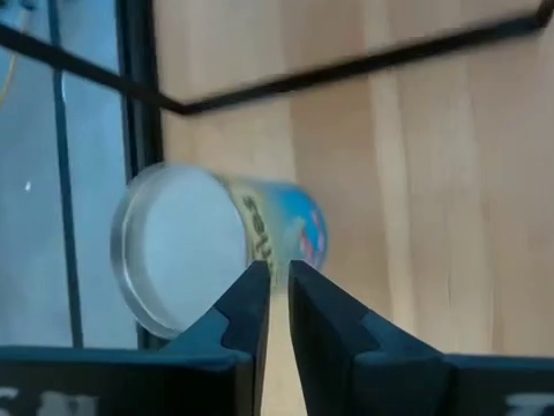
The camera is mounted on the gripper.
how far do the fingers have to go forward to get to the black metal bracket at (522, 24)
9.3 centimeters
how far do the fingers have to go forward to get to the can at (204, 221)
3.8 centimeters
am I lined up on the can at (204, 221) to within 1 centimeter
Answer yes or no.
no
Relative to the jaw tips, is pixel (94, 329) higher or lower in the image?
lower
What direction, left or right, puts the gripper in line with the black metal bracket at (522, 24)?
right
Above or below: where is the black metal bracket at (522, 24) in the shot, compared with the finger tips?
above
